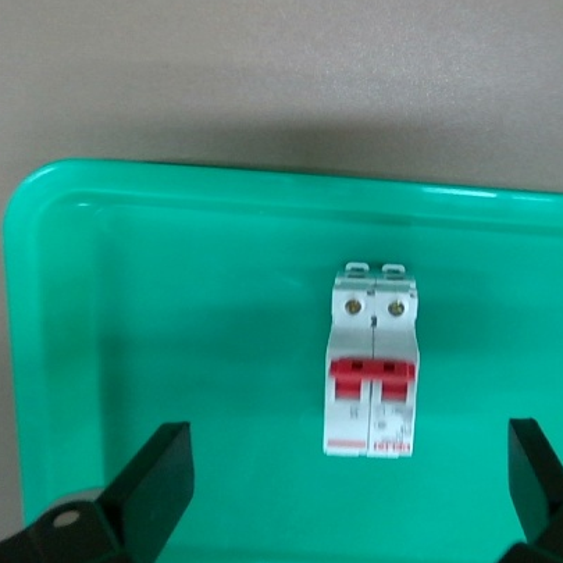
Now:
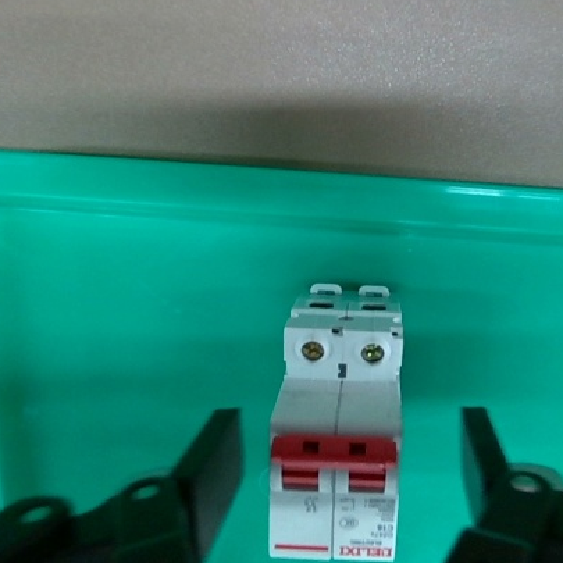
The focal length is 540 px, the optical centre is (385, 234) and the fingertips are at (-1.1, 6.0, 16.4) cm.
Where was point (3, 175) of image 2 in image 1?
[114, 180]
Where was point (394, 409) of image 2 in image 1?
[412, 345]
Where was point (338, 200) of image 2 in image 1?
[370, 199]
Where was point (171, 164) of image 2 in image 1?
[241, 171]
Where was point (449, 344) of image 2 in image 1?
[451, 310]
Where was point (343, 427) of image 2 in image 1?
[378, 355]
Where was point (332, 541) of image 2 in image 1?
[368, 439]
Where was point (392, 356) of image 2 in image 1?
[410, 310]
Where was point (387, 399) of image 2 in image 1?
[407, 339]
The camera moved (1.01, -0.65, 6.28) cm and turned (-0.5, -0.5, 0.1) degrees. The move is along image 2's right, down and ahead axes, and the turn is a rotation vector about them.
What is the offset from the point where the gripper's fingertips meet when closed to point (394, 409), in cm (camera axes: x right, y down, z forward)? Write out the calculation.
Match in image 1: (412, 345)
Lens distortion: small
Corrected for the turn = (412, 345) rotated by (0.5, 0.5, -0.1) degrees = (417, 340)
Shift in y = 340 - 409 = -69 px
Pixels from centre = 340 - 234 = 106 px
Depth = (focal length * move down - pixels from centre * move ahead) / shift = (540 * (-0.65) - 106 * 6.28) / (-69) = (-351 - 665.68) / (-69) = -1016.68 / (-69) = 14.7 cm
Right of the camera = (x - centre x) * depth / focal length = (394 - 385) * 14.7 / 540 = 0.2 cm
Down from the camera = (y - centre y) * depth / focal length = (409 - 234) * 14.7 / 540 = 4.8 cm
Offset = (right, down, depth) - fingertips = (0.2, 4.8, 14.7) - (-1.1, 6.0, 16.4) = (1.3, -1.2, -1.7) cm
If I closed now, would that point be between the fingertips? maybe
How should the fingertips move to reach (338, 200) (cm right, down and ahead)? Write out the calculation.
Match in image 1: (370, 199)
Lens distortion: small
Corrected for the turn = (370, 199) rotated by (0.5, 0.5, -0.1) degrees = (375, 194)
Shift in x = 375 - 338 = 37 px
Pixels from centre = 375 - 385 = -10 px
Depth = (focal length * move right - pixels from centre * move ahead) / shift = (540 * 1.01 - (-10) * 6.28) / 37 = (545.4 - (-62.8)) / 37 = 608.2 / 37 = 16.4 cm
Right of the camera = (x - centre x) * depth / focal length = (338 - 385) * 16.4 / 540 = -1.4 cm
Down from the camera = (y - centre y) * depth / focal length = (200 - 234) * 16.4 / 540 = -1.0 cm
Offset = (right, down, depth) - fingertips = (-1.4, -1.0, 16.4) - (-1.1, 6.0, 16.4) = (-0.3, -7.0, 0.0) cm
If I closed now, would that point be between the fingertips? no
